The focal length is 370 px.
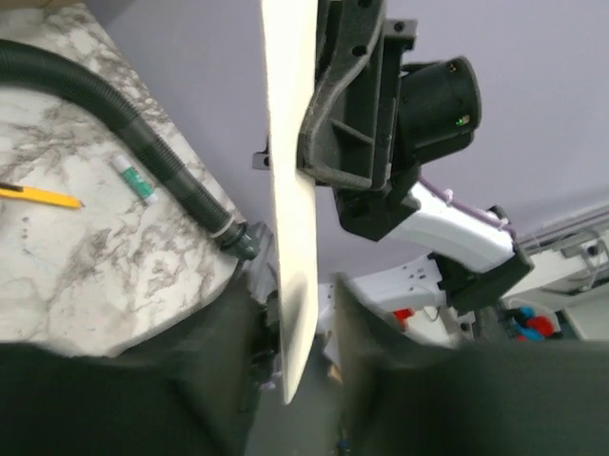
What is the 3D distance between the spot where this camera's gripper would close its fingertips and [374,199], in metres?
0.181

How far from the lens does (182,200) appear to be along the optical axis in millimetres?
619

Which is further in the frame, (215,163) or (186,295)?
(215,163)

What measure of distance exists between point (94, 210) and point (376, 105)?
0.413 metres

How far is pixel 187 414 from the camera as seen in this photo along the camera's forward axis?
0.233ft

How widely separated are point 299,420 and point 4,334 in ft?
1.668

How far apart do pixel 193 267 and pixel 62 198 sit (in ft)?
0.728

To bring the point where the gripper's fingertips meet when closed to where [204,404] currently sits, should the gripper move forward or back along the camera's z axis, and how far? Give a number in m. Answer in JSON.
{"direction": "back", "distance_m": 0.067}

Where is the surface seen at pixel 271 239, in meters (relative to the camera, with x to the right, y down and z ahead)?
(-0.085, 0.017, 0.877)

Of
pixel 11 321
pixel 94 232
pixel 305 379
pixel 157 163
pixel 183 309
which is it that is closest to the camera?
pixel 11 321

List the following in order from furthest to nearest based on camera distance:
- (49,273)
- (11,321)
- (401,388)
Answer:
(49,273) → (11,321) → (401,388)

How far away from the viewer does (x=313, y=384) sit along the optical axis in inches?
30.98

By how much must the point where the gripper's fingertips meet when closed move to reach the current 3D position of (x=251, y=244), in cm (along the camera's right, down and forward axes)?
(-9.4, 0.3, 52.3)

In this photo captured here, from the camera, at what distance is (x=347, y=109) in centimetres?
19.7

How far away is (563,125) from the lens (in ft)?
2.165

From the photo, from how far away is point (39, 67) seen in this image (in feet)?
1.415

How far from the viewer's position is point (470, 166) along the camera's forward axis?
0.721 meters

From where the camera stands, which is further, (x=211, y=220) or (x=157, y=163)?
(x=211, y=220)

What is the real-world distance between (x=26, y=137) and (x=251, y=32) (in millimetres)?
392

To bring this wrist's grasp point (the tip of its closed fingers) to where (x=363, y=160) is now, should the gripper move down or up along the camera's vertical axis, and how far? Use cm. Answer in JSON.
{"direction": "up", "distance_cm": 5.8}

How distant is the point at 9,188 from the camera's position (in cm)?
37.7

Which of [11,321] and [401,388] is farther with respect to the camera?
[11,321]

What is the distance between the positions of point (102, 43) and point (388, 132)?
61.4 cm

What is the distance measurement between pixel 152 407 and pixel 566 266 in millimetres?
935

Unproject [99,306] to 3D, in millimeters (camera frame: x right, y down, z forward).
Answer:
(-239, 85, 424)

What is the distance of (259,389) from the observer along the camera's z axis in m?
0.619

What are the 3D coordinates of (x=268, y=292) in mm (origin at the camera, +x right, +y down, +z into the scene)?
(-81, 124, 774)
